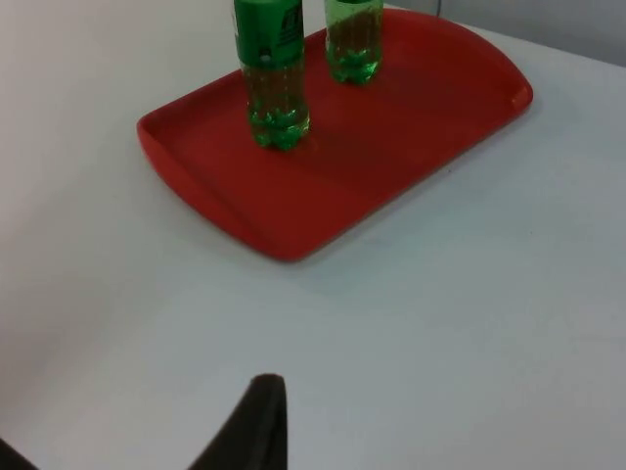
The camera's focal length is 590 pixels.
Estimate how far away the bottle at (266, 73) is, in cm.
53.1
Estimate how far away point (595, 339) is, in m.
0.443
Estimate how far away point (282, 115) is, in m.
0.572
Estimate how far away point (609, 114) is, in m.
0.615
